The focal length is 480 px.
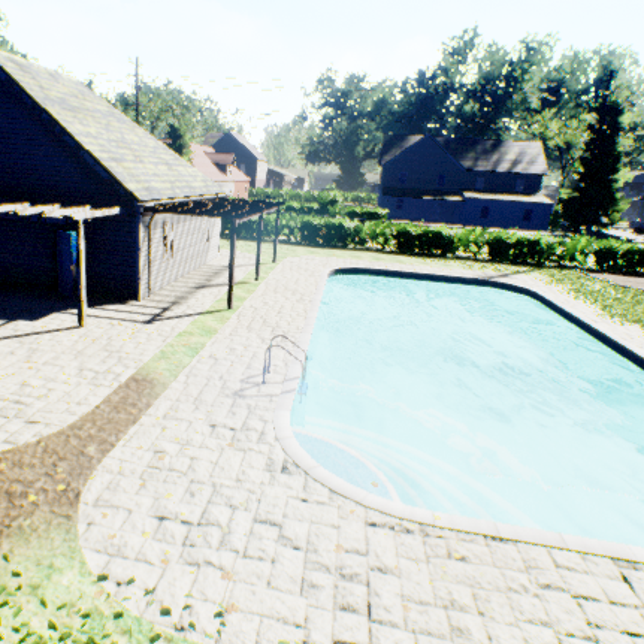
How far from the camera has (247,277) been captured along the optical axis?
21220mm

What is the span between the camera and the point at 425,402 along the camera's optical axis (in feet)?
54.3

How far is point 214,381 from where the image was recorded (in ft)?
34.4

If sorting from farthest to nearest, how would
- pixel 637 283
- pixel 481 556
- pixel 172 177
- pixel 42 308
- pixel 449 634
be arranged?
1. pixel 637 283
2. pixel 172 177
3. pixel 42 308
4. pixel 481 556
5. pixel 449 634

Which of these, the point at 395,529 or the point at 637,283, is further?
the point at 637,283

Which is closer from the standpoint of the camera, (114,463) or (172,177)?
(114,463)

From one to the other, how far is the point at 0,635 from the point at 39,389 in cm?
566

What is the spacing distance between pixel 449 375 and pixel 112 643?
1659 cm

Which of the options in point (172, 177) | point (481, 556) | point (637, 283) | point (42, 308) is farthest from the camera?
point (637, 283)

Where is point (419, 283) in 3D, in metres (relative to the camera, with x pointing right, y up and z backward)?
(5.01, 2.14, -26.23)

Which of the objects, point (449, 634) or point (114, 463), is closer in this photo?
point (449, 634)

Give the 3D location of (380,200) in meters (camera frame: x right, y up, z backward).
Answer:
(7.86, 17.21, -68.15)

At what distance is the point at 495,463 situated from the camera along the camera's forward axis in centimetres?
1306

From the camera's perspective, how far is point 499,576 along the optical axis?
628 centimetres

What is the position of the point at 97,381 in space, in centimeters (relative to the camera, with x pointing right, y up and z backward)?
(-481, -127, -977)

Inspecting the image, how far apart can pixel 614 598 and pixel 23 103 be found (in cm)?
1846

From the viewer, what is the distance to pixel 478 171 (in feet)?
215

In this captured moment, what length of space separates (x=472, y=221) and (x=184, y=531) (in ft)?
205

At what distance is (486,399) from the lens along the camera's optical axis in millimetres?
17534

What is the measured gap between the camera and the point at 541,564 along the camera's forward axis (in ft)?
21.6

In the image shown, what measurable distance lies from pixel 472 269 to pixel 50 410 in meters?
25.4

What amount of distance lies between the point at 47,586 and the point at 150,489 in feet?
6.16

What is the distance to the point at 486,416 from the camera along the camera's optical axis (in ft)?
52.8
